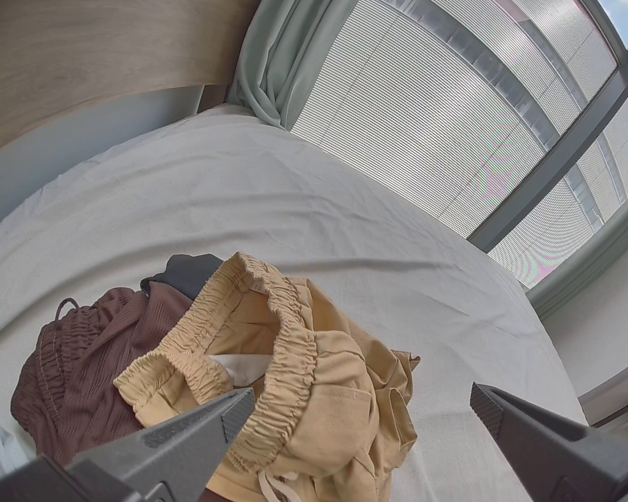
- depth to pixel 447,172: 1.077 metres
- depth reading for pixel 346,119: 0.996 metres
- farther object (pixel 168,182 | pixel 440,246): Pixel 440,246
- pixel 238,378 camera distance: 0.193 metres
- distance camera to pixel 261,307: 0.264 metres
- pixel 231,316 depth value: 0.239 metres
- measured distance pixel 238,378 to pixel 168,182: 0.389 metres
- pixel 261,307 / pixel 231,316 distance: 0.037 metres
